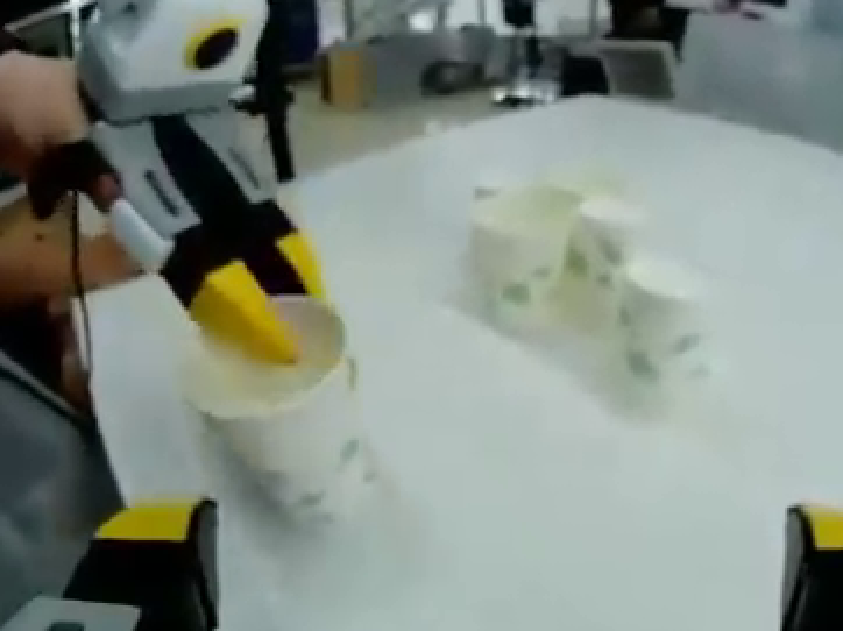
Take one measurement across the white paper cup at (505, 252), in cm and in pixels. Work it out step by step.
True size ≈ 6.3 cm
Edge pixels: (471, 244), (561, 266)
Size in the image = √((561 − 471)² + (266 − 244)²) = 93 px
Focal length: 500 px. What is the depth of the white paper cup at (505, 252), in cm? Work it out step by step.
Distance from the camera = focal length × true size ÷ size in the image = 500 × 6.3 ÷ 93 = 33.9 cm
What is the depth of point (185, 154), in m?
0.182
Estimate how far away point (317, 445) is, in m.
0.177
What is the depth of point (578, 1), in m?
4.850
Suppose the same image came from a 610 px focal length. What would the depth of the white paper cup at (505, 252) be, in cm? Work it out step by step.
Distance from the camera = focal length × true size ÷ size in the image = 610 × 6.3 ÷ 93 = 41.3 cm
